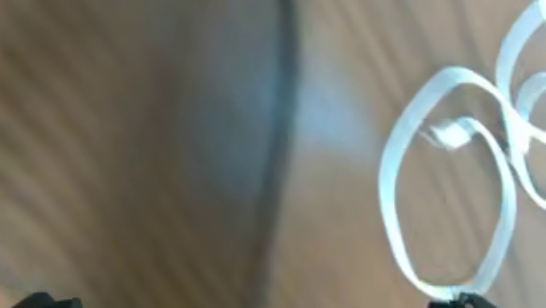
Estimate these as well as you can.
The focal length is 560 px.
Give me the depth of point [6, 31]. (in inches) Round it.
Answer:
7 inches
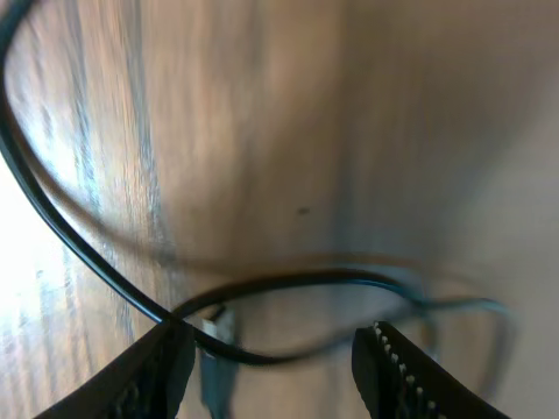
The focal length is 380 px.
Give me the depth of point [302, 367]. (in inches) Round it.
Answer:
6 inches
